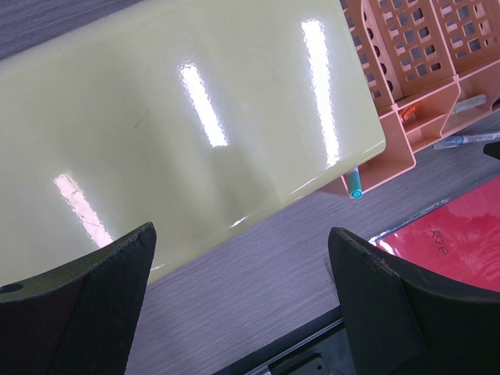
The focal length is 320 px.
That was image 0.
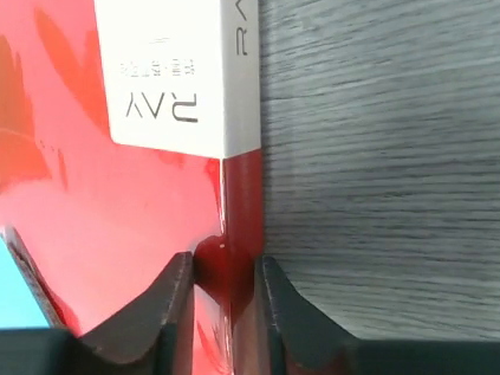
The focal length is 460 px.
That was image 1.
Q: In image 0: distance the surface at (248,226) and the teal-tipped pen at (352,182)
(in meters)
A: about 0.159 m
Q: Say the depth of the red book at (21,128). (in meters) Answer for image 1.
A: about 0.204 m
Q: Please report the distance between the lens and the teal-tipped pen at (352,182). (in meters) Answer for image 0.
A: about 0.318 m
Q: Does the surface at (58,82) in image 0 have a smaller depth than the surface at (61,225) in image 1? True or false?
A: true
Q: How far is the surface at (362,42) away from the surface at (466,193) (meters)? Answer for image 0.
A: about 0.272 m
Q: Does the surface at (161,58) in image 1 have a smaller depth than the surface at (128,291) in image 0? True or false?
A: false
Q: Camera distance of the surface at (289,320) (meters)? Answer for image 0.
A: about 0.405 m
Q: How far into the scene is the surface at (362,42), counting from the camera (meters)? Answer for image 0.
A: about 0.325 m
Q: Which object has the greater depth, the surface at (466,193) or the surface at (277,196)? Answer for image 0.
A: the surface at (466,193)
